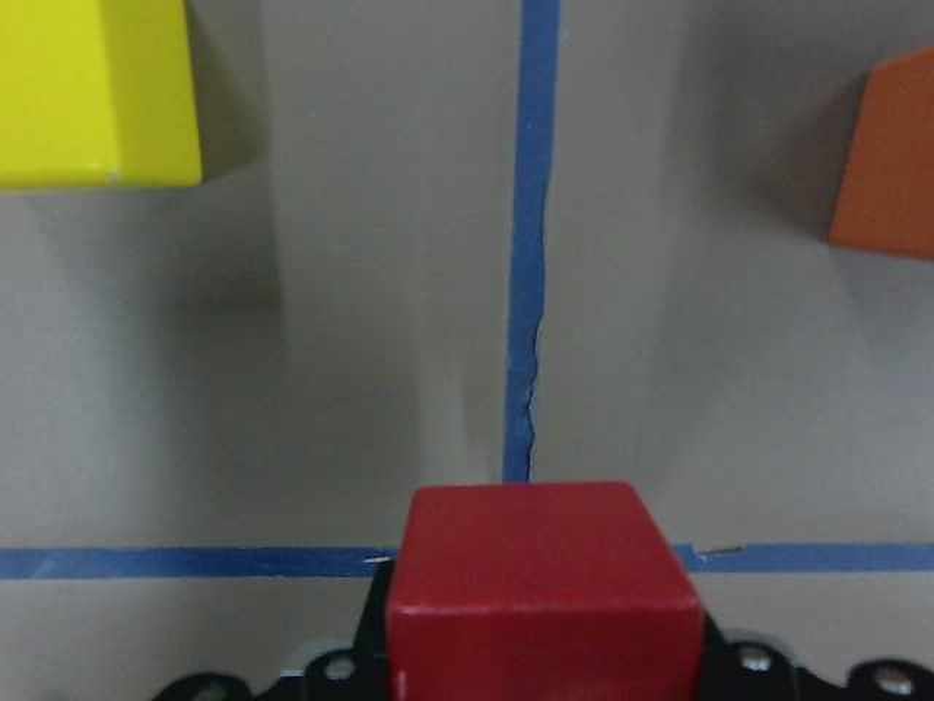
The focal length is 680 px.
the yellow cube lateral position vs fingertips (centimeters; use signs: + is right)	-8.2
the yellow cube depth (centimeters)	12.6
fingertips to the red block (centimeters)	5.4
